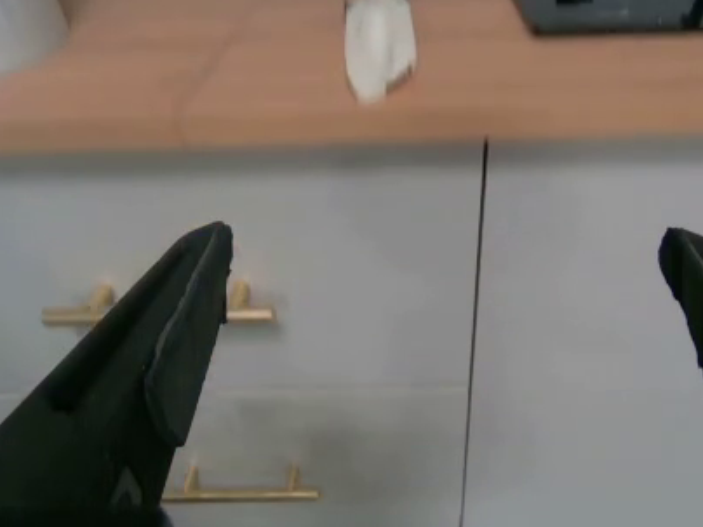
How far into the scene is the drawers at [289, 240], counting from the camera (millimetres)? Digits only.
361

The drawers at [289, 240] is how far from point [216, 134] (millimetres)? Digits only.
87

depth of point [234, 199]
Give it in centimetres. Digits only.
33.9

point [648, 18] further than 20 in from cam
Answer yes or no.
No

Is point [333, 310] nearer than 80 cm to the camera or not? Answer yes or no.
Yes

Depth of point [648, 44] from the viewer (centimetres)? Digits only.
34.0

